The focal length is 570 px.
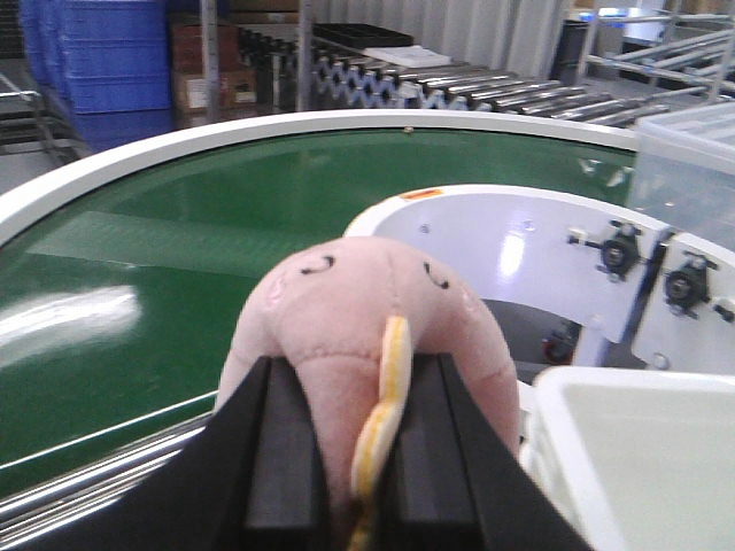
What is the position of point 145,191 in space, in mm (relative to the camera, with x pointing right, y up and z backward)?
(-386, 110, -1057)

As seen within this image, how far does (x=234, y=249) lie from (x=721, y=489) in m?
0.690

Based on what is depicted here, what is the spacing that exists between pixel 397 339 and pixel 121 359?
59.9 centimetres

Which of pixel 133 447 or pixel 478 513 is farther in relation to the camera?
pixel 133 447

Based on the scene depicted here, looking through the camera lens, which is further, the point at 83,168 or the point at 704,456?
the point at 83,168

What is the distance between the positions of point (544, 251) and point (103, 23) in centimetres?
235.2

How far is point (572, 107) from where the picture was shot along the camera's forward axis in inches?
78.43

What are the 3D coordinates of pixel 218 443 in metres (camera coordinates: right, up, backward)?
(-0.021, -0.030, -0.089)

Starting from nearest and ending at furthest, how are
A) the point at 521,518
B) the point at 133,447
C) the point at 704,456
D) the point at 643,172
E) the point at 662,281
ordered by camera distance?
the point at 521,518 → the point at 704,456 → the point at 133,447 → the point at 662,281 → the point at 643,172

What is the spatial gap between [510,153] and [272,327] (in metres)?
1.342

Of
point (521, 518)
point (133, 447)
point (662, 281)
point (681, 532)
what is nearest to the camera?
point (521, 518)

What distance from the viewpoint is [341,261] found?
0.120m

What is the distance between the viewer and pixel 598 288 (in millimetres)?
1025

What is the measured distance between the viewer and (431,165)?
1.265 metres

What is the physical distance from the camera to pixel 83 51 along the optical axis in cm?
258.6

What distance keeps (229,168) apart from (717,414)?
3.348ft

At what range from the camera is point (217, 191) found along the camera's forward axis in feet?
3.521

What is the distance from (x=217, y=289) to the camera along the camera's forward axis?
2.534 feet

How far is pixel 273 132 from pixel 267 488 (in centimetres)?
134.8

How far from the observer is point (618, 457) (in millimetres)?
318

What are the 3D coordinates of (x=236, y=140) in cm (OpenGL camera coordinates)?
(-27.3, 25.5, -132.1)

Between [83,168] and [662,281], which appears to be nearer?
[662,281]

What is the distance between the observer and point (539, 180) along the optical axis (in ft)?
4.000
